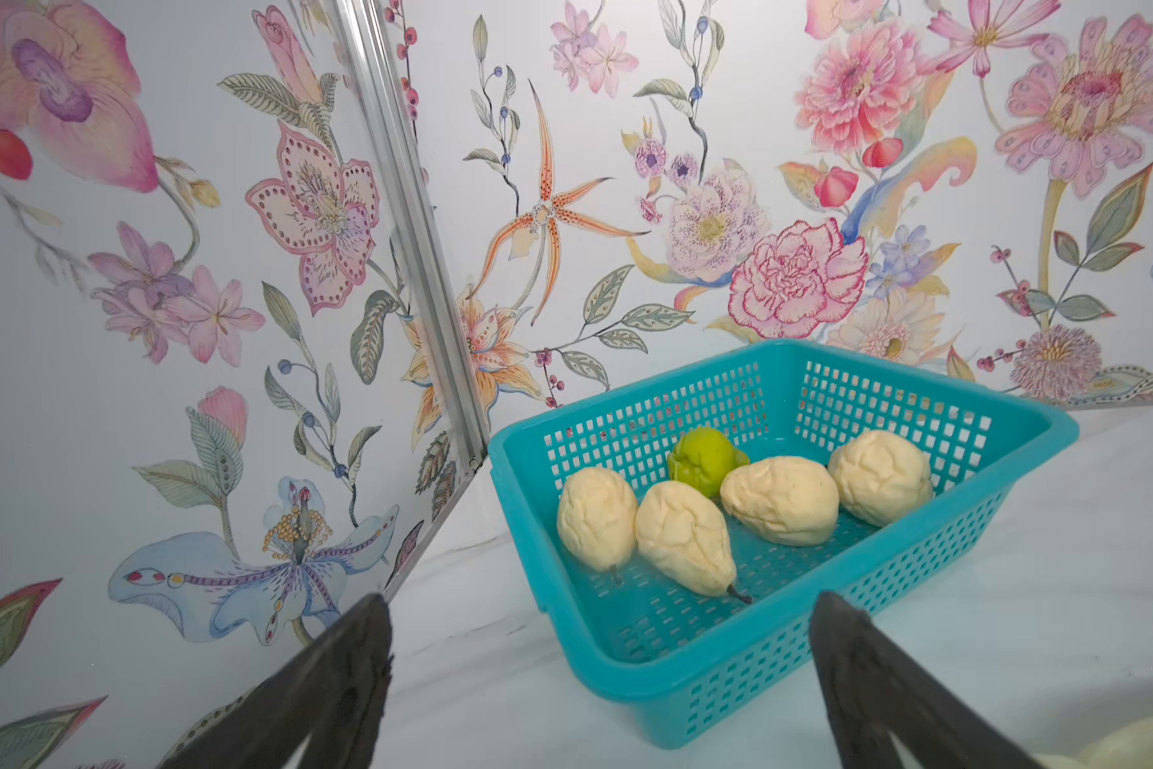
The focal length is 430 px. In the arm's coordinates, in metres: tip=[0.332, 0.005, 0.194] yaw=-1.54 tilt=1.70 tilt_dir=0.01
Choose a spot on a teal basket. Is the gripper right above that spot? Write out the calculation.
Teal basket: pixel (713, 661)
Going straight down, the gripper lands: below the picture
Gap right in the picture ≈ 0.033 m
Gap up in the picture ≈ 0.053 m
Picture right, in the arm's axes = (cos(yaw), sin(yaw)) = (cos(-1.54), sin(-1.54)) = (0.031, -1.000)
Picture up, in the arm's axes = (-sin(yaw), cos(yaw)) = (1.000, 0.031)
Move = gap right · picture right + gap up · picture up = 0.033 · (0.031, -1.000) + 0.053 · (1.000, 0.031) = (0.054, -0.031) m
New position = tip + move = (0.332, 0.005) + (0.054, -0.031) = (0.386, -0.026) m
Length of the move = √(0.054² + (-0.031)²) = 0.062 m
Lined up (within 0.02 m)? 0.062 ≥ 0.02, so no
